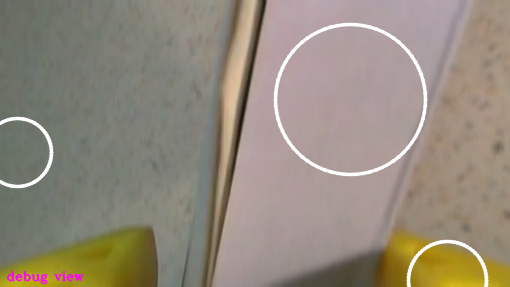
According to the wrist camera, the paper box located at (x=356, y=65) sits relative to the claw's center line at 42 millimeters up.
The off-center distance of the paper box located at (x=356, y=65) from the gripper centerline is 14 millimeters to the right.
